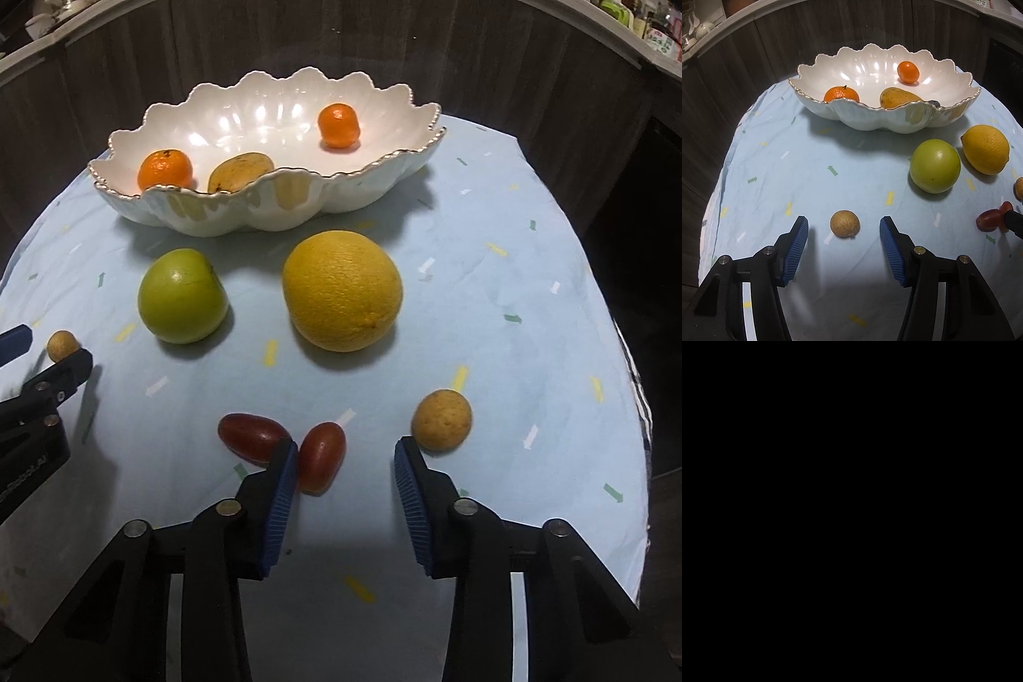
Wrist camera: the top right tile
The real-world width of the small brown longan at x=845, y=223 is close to 0.023m.
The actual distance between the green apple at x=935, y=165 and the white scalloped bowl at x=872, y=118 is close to 0.070m.
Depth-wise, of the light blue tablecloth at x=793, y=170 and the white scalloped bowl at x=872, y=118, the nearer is the white scalloped bowl.
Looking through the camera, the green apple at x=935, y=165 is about 0.113m away.
